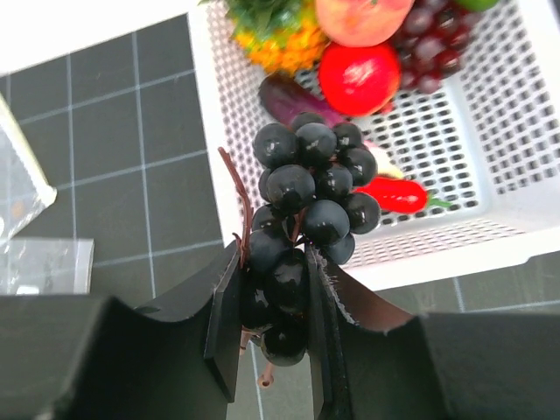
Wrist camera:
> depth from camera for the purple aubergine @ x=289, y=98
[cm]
~33.6 cm
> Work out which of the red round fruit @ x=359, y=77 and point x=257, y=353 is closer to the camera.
the red round fruit @ x=359, y=77
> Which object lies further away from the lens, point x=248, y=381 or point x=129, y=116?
point x=129, y=116
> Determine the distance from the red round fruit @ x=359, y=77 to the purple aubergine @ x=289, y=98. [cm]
~7.2 cm
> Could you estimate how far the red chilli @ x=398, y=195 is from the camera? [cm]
~30.7 cm
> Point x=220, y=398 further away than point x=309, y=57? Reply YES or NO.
NO
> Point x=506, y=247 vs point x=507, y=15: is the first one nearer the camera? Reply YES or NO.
YES
